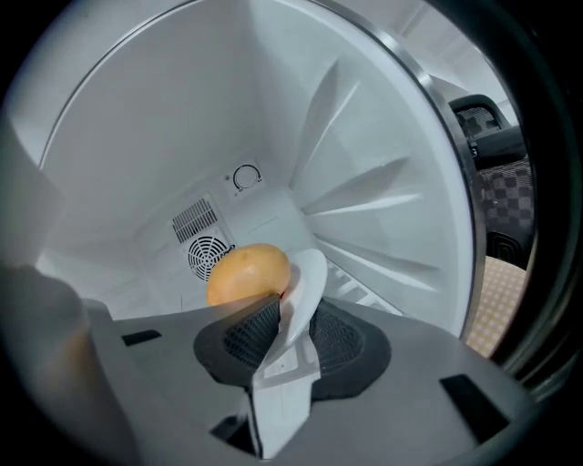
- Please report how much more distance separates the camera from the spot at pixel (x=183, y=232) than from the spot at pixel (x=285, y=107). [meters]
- about 0.133 m
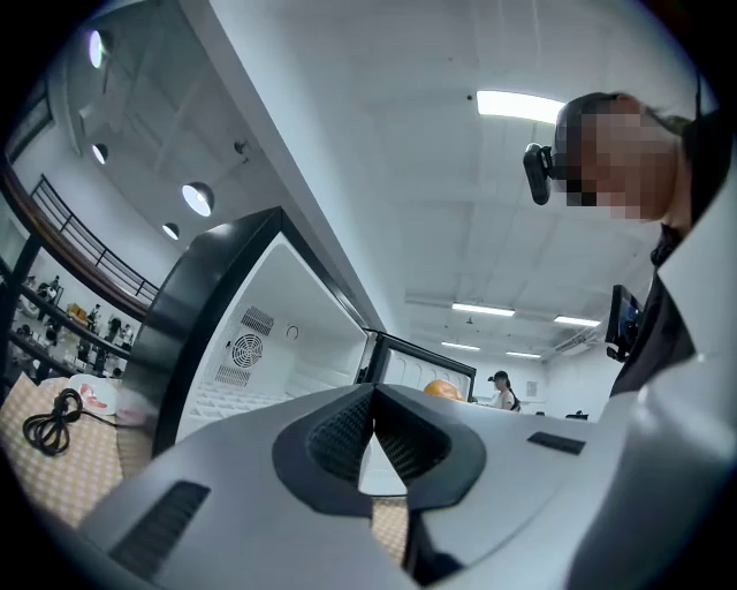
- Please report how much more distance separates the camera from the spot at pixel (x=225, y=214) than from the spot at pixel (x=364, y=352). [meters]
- about 2.304 m
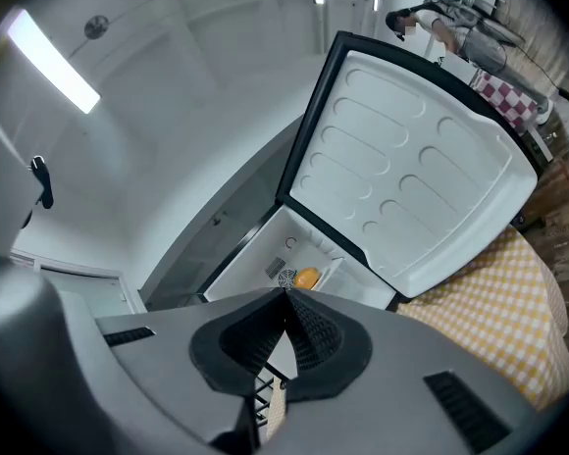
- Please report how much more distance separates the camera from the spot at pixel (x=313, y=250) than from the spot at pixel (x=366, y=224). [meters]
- about 0.302 m
